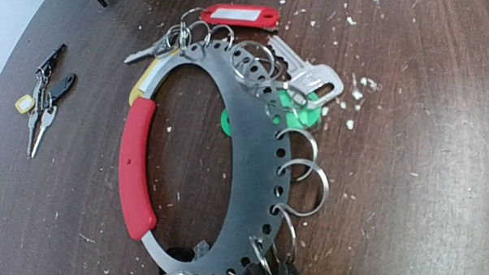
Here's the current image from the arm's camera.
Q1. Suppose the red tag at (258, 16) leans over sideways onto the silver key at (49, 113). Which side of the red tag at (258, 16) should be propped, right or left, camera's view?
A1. left

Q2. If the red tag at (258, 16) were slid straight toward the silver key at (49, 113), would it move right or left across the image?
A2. left

